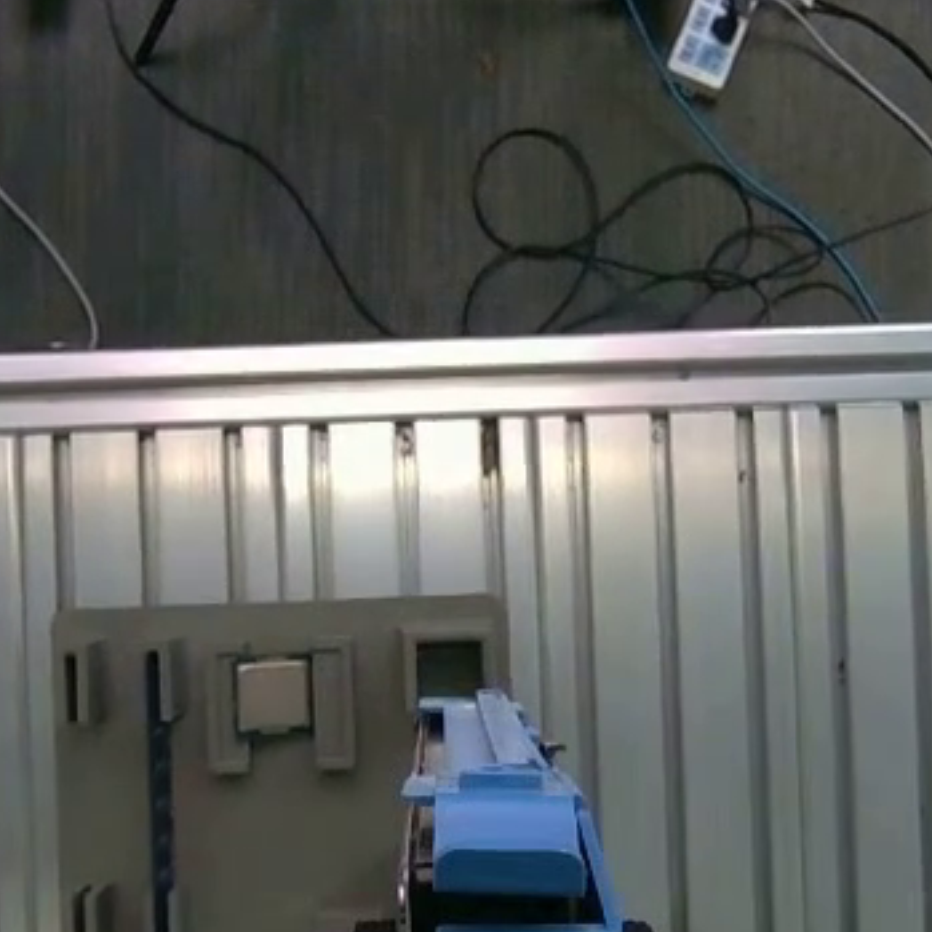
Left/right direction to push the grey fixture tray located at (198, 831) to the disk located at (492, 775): right.
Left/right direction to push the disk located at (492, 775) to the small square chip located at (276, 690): left.
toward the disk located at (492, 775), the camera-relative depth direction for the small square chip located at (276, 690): closer
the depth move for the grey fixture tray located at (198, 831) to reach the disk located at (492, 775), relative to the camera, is closer
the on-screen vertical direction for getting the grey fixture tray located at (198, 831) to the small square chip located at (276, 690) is up
